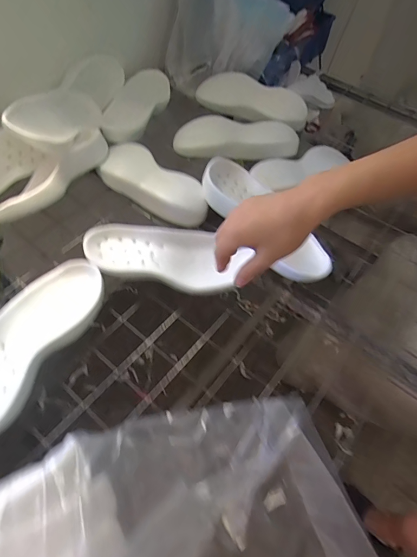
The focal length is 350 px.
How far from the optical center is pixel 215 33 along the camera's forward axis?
948 millimetres

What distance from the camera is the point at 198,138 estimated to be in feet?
2.829

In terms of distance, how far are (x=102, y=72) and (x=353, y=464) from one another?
4.495 feet

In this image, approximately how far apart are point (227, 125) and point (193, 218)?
0.289 metres

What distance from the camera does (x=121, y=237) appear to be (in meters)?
0.655

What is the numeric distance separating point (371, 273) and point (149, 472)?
100.3 centimetres

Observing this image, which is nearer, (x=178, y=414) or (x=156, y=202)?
(x=156, y=202)

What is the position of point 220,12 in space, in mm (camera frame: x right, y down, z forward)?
(30, -698, 930)

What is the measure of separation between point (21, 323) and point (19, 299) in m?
0.047

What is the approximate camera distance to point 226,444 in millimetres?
497

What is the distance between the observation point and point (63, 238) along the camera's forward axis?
70.4 centimetres

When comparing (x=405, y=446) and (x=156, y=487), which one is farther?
(x=405, y=446)

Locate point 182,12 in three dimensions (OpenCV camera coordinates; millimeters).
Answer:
(-69, -699, 932)

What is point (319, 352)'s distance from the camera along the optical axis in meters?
1.193

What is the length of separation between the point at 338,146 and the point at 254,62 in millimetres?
319

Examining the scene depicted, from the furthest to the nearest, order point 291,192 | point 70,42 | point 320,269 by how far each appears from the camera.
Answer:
point 70,42 → point 320,269 → point 291,192

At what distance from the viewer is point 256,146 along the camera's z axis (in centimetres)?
83.1

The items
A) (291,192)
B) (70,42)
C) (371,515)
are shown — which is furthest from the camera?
(371,515)

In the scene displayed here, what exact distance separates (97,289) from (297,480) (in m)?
0.408

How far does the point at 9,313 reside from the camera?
56.4 centimetres

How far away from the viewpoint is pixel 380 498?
1.105 metres

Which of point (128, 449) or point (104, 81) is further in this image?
point (104, 81)

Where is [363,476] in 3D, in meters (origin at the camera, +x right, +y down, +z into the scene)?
(0.501, 0.642, 1.148)
